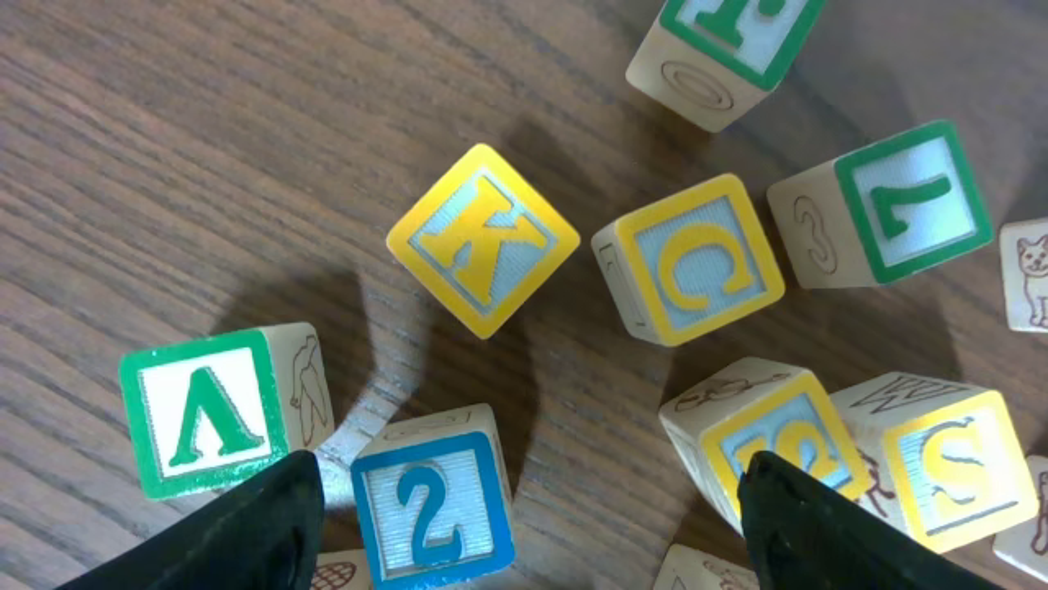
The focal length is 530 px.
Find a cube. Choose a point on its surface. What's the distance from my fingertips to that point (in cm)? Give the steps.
Where the fingertips would meet: at (523, 484), depth ≈ 9.5 cm
Cube: at (431, 485), depth ≈ 10.9 cm
Forward = object depth − fingertip depth = 10.9 − 9.5 = 1.4 cm
Right of the fingertips ≈ -1.9 cm
Down from the fingertips ≈ 0.5 cm
Total distance = √(forward² + right² + down²) = √(1.4² + (-1.9)² + 0.5²) = 2.4 cm
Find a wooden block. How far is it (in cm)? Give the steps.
Position in the image: (685, 259)
Opposite edges: (661, 200), (715, 328)
Span in the image = √((715 − 661)² + (328 − 200)²) = 139 px
True span ≈ 3.0 cm
Distance from the camera = focal length × true span ÷ span in the image = 530 × 3.0 ÷ 139 = 11.4 cm
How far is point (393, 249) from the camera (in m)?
0.11
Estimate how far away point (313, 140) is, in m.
0.14
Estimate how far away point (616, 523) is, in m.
0.14
